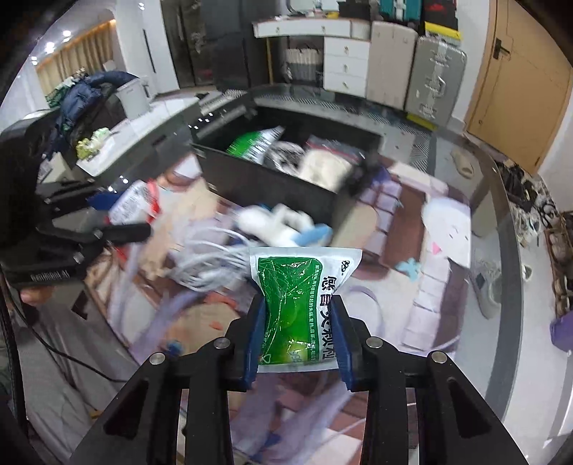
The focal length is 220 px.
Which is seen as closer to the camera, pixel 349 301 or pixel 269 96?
pixel 349 301

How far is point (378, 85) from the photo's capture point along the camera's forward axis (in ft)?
3.828

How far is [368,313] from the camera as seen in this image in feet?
0.572

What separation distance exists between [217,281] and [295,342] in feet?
0.375

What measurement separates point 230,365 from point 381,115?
1769 mm

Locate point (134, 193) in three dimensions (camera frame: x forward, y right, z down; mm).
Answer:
(153, -146, -49)

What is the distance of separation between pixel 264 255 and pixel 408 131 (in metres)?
1.557

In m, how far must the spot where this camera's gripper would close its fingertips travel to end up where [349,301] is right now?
0.069

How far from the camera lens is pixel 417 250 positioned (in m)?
0.206

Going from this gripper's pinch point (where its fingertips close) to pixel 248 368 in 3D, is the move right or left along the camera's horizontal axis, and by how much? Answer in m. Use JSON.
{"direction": "left", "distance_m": 0.019}

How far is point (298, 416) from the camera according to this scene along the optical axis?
0.130m

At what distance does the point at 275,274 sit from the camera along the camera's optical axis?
125 mm

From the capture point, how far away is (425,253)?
20.4cm

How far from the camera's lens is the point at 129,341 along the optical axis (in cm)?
15.6

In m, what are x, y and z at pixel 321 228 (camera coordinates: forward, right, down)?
(0.163, 0.018, -0.015)

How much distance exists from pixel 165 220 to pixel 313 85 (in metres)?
1.849

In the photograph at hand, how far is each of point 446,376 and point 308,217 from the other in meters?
0.151

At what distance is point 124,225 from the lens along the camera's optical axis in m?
0.129

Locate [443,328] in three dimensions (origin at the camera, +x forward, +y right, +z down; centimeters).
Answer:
(16.1, 13.6, 7.4)

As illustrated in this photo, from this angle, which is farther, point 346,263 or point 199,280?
point 199,280

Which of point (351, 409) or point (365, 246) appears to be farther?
point (365, 246)

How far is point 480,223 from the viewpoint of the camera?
25.43 inches

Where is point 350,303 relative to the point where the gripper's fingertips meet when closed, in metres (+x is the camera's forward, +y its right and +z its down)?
(0.051, 0.044, 0.011)

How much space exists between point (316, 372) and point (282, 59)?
7.487 feet

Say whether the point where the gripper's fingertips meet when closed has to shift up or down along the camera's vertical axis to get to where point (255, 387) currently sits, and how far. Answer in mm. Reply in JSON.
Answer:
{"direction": "down", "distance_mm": 72}

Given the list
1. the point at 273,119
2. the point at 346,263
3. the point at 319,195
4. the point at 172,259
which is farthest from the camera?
the point at 273,119

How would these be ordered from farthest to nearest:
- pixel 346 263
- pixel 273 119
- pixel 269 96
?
pixel 269 96 > pixel 273 119 > pixel 346 263
